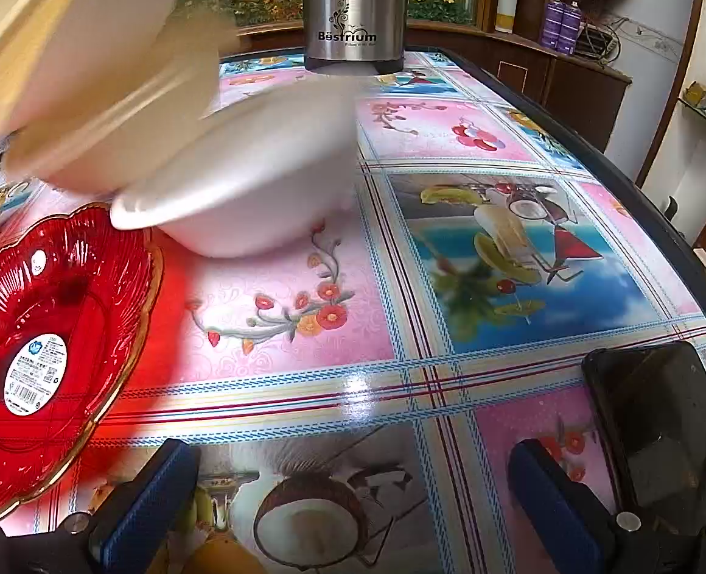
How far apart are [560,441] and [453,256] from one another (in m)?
0.097

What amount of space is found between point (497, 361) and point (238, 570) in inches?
4.59

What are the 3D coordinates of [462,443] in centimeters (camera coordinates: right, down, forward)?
(3.7, 5.1, 11.2)

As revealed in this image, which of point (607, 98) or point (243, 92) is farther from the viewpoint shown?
point (607, 98)

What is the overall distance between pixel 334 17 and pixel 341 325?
0.392 meters

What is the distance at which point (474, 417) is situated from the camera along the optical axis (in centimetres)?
11.9

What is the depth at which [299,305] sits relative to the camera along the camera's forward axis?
15.2 centimetres

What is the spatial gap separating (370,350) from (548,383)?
0.233 feet

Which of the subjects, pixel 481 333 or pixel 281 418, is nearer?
pixel 281 418

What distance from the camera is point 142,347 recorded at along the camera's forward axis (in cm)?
13.7

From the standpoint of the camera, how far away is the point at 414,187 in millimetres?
215

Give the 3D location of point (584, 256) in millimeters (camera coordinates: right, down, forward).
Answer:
(128, -21, 180)

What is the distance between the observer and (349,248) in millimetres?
177

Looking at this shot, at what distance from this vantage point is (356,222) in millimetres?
190

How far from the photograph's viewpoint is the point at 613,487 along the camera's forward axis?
95 mm

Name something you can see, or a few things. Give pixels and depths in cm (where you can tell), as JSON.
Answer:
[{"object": "white bowl", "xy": [244, 190]}, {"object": "black smartphone", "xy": [658, 434], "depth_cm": 10.1}]

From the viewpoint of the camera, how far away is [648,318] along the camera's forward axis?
0.150 meters

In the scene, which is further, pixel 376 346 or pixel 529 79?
pixel 529 79
